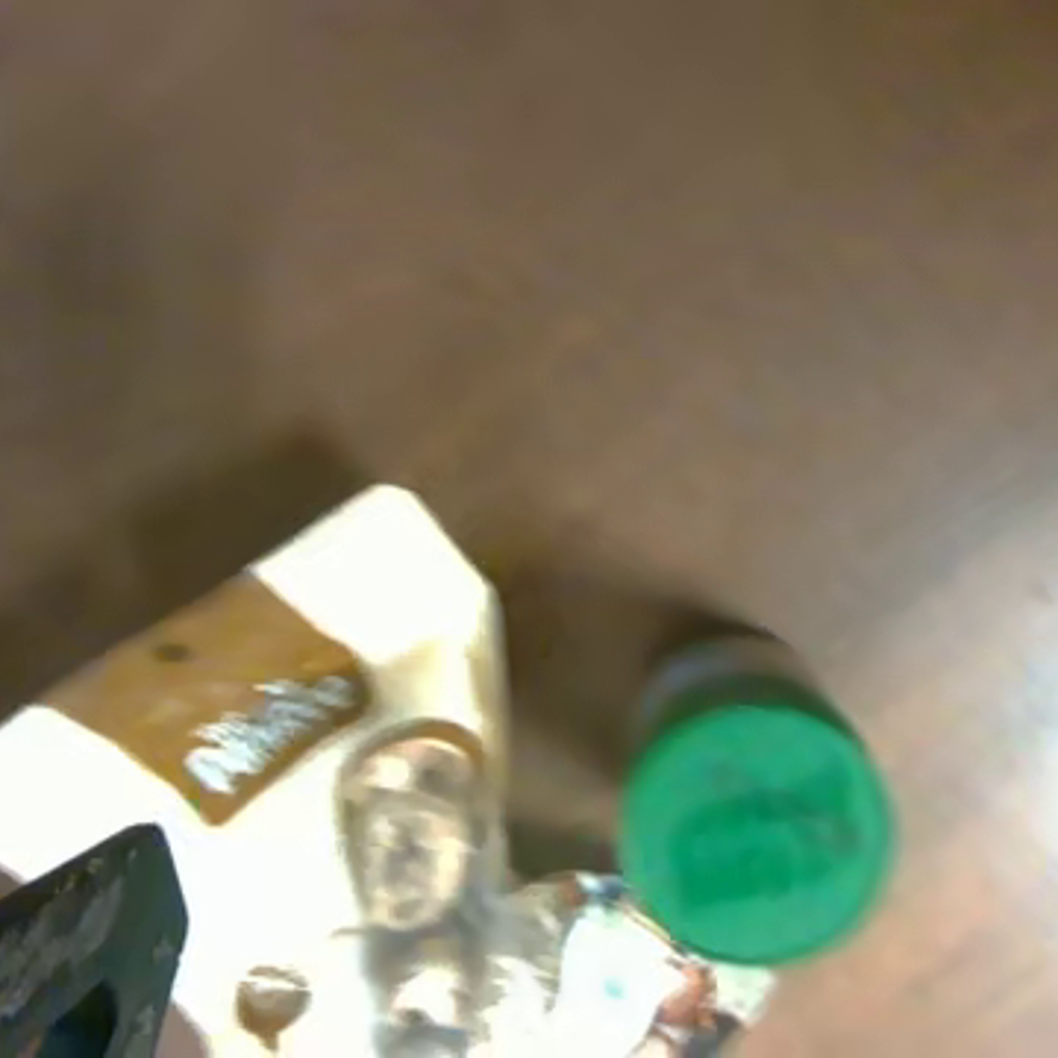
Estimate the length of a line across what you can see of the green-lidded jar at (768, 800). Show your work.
Physical size ≈ 6.3 cm
Endpoints: (624, 800), (889, 800)
Size in the image = 889 - 624 = 265 px
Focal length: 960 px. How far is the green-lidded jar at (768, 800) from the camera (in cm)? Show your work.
Depth = focal length * physical size / size in the image = 960 * 6.3 / 265 = 22.8 cm
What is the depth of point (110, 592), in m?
0.309
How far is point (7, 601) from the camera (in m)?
0.310
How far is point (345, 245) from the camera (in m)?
0.296
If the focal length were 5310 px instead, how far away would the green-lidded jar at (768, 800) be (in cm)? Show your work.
Depth = focal length * physical size / size in the image = 5310 * 6.3 / 265 = 126.2 cm
